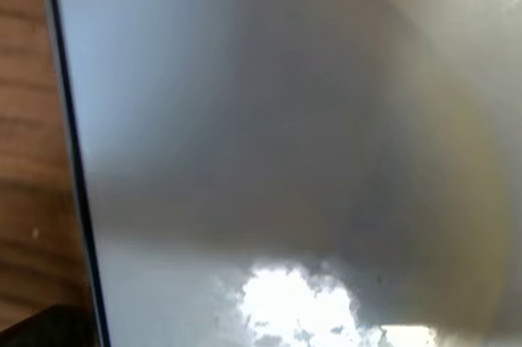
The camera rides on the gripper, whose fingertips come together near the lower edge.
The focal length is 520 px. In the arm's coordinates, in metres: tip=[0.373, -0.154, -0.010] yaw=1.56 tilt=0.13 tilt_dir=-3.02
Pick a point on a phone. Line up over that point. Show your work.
Phone: at (327, 24)
Where the gripper would land: (332, 337)
Error right in the picture ≈ -0.001 m
Error up in the picture ≈ 0.056 m
Picture right, in the arm's axes = (cos(yaw), sin(yaw)) = (cos(1.56), sin(1.56)) = (0.011, 1.000)
Picture up, in the arm's axes = (-sin(yaw), cos(yaw)) = (-1.000, 0.011)
Move = error right * picture right + error up * picture up = -0.001 * (0.011, 1.000) + 0.056 * (-1.000, 0.011) = (-0.056, 0.000) m
Goal = tip + move = (0.373, -0.154) + (-0.056, 0.000) = (0.317, -0.154) m
Length of the move = sqrt((-0.056)^2 + 0.000^2) = 0.056 m
Lined up before the move (within 0.02 m)? 0.056 >= 0.02, so no
